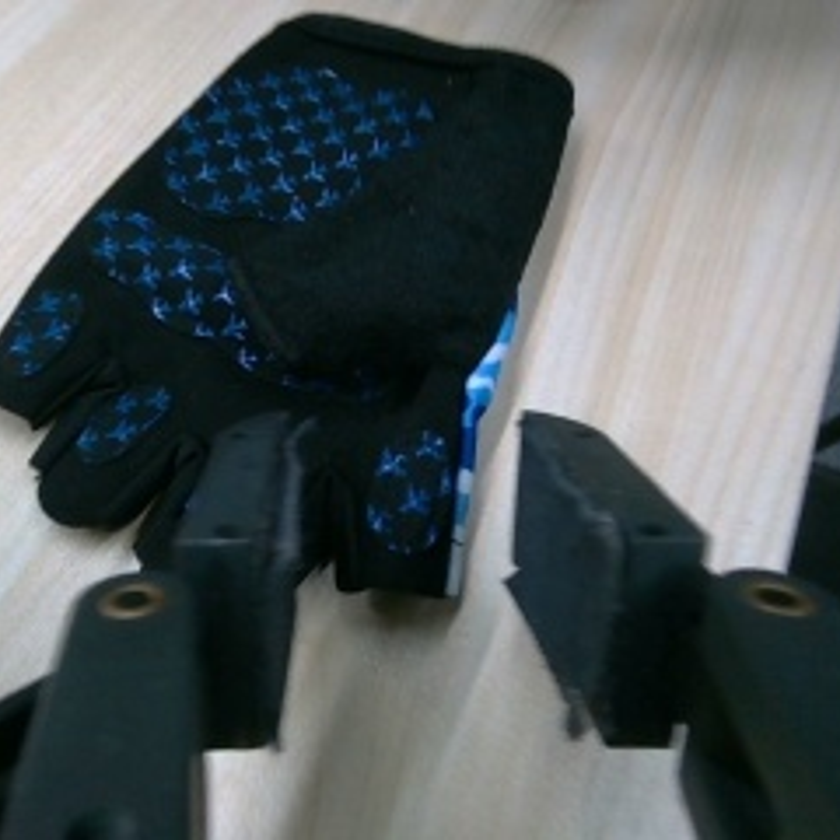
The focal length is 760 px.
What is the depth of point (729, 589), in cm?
6.9
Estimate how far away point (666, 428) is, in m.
0.133
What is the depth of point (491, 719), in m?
0.112
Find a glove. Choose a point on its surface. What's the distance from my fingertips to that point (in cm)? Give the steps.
Where the fingertips would meet: at (411, 470), depth ≈ 11.4 cm
Glove: at (288, 271), depth ≈ 12.8 cm
Forward = object depth − fingertip depth = 12.8 − 11.4 = 1.4 cm
Right of the fingertips ≈ -1.9 cm
Down from the fingertips ≈ -3.3 cm
Distance = √(forward² + right² + down²) = √(1.4² + (-1.9)² + (-3.3)²) = 4.1 cm
